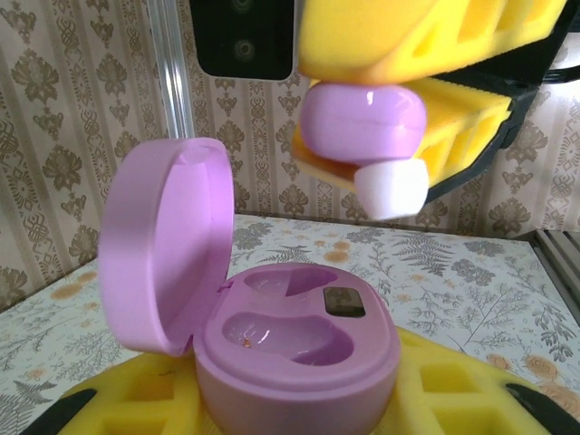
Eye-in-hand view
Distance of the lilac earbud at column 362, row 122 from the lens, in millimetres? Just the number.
56
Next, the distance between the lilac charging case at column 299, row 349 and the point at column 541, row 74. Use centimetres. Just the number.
10.4
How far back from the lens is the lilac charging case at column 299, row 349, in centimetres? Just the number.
6.4
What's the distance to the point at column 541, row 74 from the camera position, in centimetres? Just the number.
10.2
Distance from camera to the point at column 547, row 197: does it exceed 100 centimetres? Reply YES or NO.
NO
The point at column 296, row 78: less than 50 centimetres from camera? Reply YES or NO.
NO
